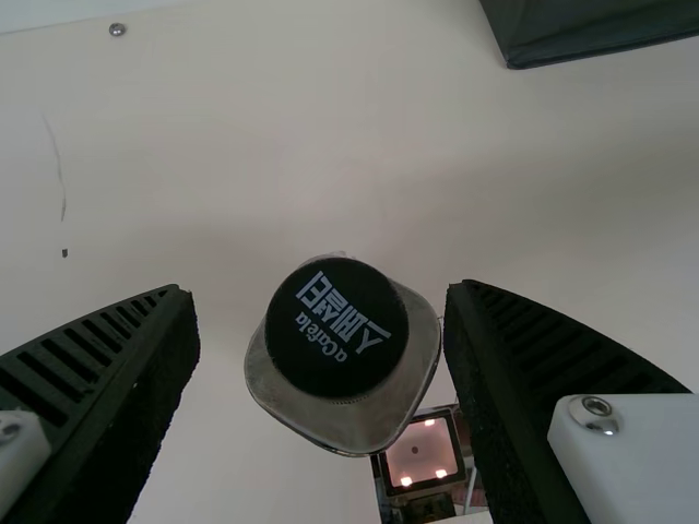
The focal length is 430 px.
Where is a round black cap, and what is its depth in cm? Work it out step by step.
Pixel: (335, 324)
Edge pixels: (273, 297), (399, 360)
Apparent size = √((399 - 273)² + (360 - 297)²) = 141 px
Real size ≈ 3.7 cm
Depth = focal length · real size / apparent size = 430 · 3.7 / 141 = 11.3 cm
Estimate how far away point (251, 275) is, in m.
0.294
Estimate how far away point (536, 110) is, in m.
0.332
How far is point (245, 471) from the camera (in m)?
0.254
